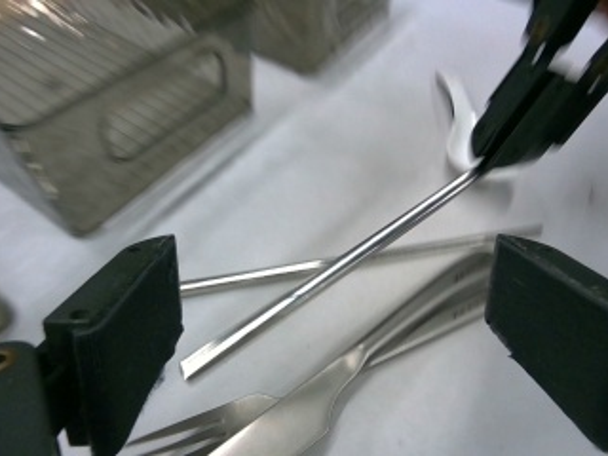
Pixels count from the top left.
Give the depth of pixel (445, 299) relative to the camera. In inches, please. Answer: about 8.3 in
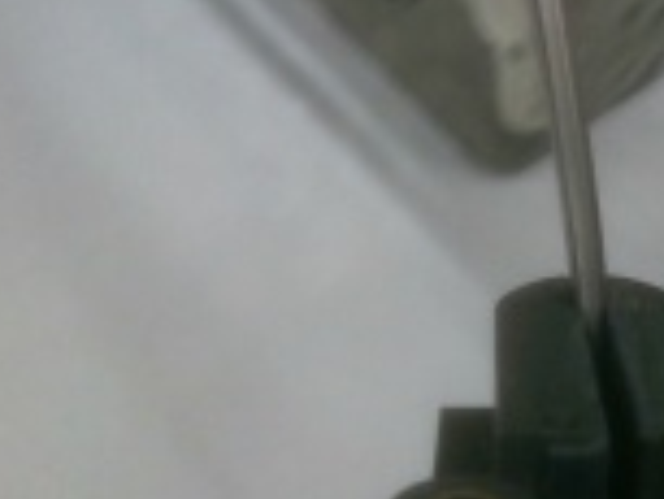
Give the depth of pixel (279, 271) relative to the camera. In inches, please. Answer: about 8.7 in
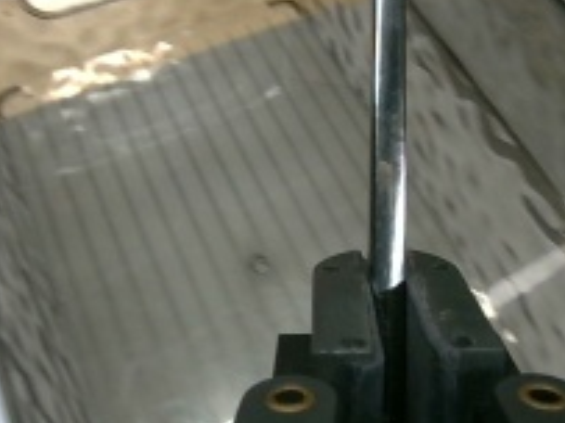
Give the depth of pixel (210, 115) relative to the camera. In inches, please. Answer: about 10.7 in
